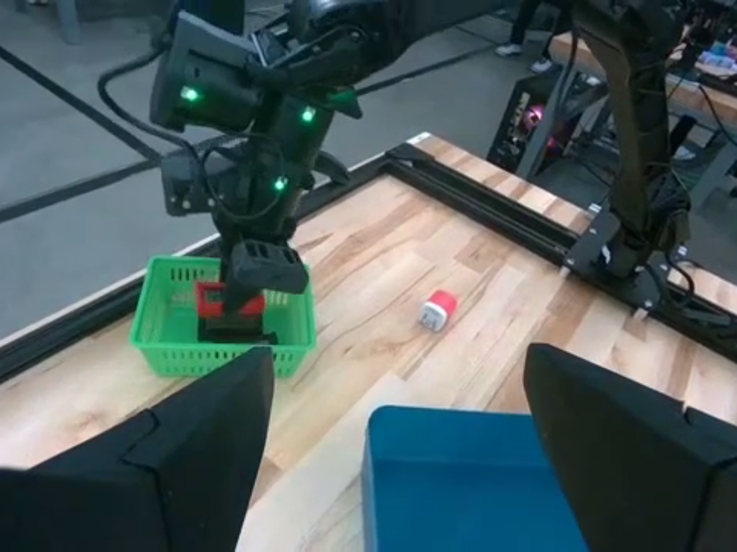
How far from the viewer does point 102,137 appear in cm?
238.0

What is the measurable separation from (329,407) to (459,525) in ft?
0.487

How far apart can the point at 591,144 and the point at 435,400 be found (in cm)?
278.6

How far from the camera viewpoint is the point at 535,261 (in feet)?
2.302

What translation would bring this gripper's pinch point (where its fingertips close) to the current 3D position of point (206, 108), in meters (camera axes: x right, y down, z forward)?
(-0.123, -0.139, 0.240)

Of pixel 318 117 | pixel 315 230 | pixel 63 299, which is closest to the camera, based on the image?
pixel 318 117

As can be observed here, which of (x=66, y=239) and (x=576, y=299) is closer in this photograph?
(x=576, y=299)

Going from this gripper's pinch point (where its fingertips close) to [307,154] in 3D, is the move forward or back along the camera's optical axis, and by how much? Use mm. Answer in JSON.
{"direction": "forward", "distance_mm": 283}

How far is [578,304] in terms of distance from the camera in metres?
0.648

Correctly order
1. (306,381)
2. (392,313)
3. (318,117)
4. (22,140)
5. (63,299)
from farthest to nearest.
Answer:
(22,140) → (63,299) → (392,313) → (306,381) → (318,117)

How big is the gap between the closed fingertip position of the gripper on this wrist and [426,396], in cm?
39.5

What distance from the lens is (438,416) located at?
39.6cm

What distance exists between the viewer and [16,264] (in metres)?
1.673

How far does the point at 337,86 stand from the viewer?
0.367m

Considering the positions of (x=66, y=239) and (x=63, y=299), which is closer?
(x=63, y=299)

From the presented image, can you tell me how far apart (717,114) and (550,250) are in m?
1.354

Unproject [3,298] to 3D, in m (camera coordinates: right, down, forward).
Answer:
(-1.169, 0.071, 1.558)

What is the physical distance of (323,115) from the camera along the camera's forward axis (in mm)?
381

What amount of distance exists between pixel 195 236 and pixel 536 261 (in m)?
1.557

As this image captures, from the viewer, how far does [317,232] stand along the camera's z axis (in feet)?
2.141

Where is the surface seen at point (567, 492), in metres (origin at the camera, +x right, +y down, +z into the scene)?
(0.036, 0.040, 0.090)

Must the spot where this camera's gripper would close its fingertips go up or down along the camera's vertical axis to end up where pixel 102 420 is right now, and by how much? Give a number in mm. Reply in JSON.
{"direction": "down", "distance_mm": 99}

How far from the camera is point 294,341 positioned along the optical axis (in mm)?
482

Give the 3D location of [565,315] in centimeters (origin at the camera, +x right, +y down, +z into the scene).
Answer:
(24.7, 4.9, 62.6)

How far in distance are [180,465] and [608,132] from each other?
331.5 cm

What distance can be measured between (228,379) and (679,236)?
66.0 cm
